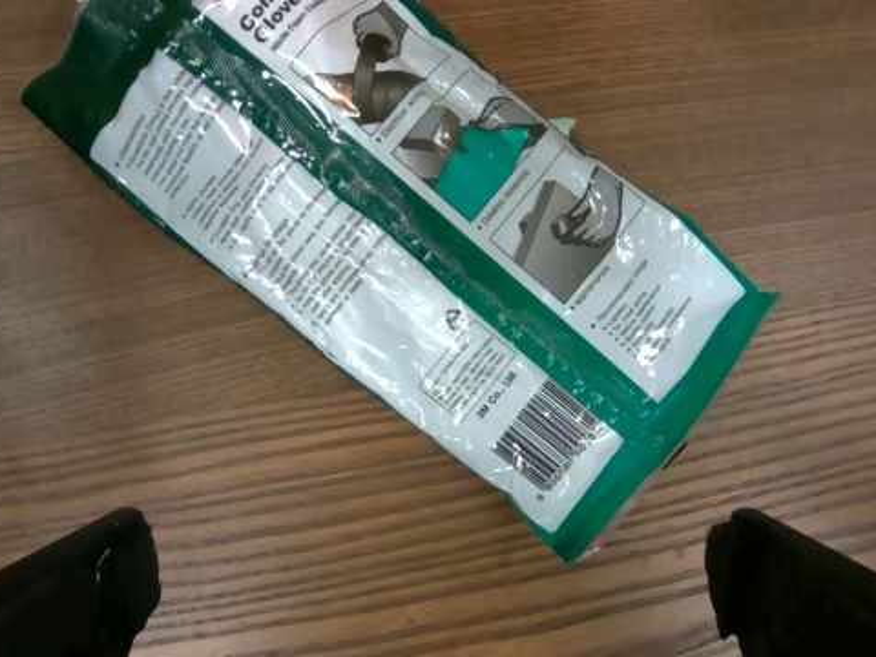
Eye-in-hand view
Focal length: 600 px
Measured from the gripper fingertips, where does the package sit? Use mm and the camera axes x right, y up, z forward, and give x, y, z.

(33, 44, 129)

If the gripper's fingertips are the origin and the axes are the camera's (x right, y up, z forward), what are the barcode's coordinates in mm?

(42, -8, 136)

